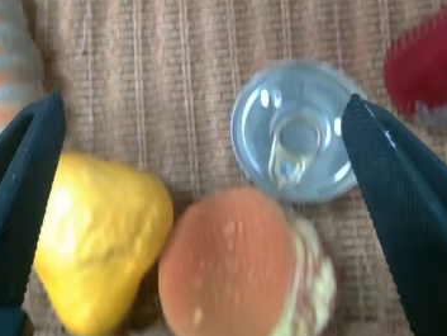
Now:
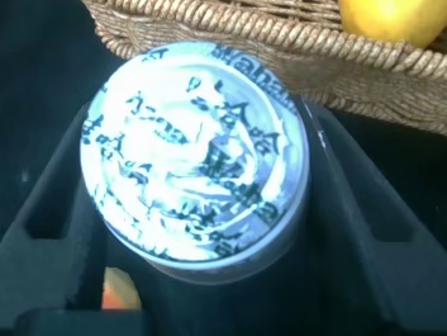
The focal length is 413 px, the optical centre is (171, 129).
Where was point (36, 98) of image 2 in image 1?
out of view
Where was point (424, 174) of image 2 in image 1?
out of view
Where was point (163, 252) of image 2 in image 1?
out of view
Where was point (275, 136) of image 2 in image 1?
out of view
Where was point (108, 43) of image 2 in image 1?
out of view
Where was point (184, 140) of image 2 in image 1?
out of view
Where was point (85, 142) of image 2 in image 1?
out of view
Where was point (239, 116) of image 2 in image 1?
out of view
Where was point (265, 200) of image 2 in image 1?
out of view
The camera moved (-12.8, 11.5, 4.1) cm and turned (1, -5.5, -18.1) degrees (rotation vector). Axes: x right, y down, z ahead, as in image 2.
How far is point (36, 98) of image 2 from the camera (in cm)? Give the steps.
Same point in image 1: out of view, so can't triangulate
Depth by eye ≈ 21.5 cm
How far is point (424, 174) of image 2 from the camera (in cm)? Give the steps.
Same point in image 1: out of view, so can't triangulate
Depth by eye ≈ 18.2 cm
